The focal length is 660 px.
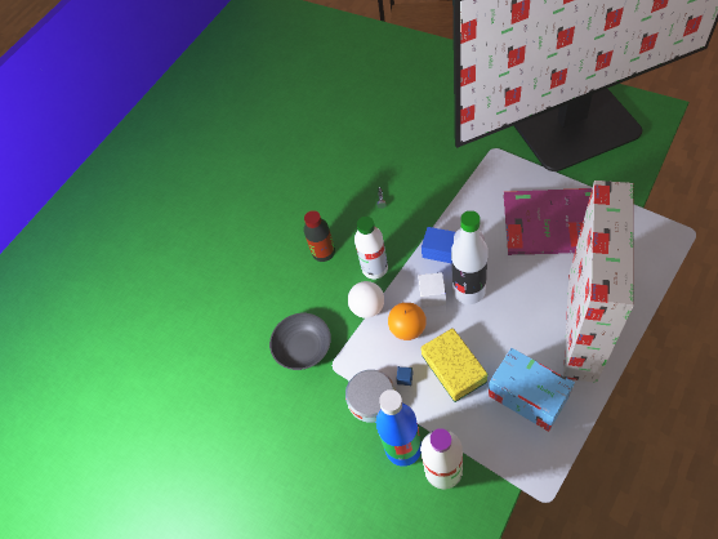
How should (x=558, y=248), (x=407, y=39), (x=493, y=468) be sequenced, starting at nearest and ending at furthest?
1. (x=493, y=468)
2. (x=558, y=248)
3. (x=407, y=39)

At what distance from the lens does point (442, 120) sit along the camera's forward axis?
1445 millimetres

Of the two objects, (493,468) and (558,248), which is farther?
(558,248)

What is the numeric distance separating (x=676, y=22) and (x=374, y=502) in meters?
1.015

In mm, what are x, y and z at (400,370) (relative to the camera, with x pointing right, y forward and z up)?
(71, 1133, -173)

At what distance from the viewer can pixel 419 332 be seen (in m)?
1.151

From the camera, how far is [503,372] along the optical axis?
3.482ft

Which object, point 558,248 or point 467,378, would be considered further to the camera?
point 558,248

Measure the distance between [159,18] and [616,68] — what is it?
40.83 inches

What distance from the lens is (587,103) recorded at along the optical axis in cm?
133.9

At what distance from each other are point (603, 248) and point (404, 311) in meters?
0.364

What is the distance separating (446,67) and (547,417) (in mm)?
861

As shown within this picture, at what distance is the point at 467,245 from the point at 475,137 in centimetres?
30.6

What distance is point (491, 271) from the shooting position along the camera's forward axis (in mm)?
1236

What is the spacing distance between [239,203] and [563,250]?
2.191 feet

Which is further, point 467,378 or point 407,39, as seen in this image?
point 407,39

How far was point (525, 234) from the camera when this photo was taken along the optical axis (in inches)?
49.40

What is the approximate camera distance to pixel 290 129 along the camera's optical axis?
1492mm

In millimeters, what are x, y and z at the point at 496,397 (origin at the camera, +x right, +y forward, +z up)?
(228, 1096, -212)

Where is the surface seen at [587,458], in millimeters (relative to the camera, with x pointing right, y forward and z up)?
(618, 1796, -512)

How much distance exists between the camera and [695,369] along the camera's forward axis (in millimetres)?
1880

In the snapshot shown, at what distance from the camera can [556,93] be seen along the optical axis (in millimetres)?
1260

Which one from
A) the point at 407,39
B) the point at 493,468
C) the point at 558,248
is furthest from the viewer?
the point at 407,39
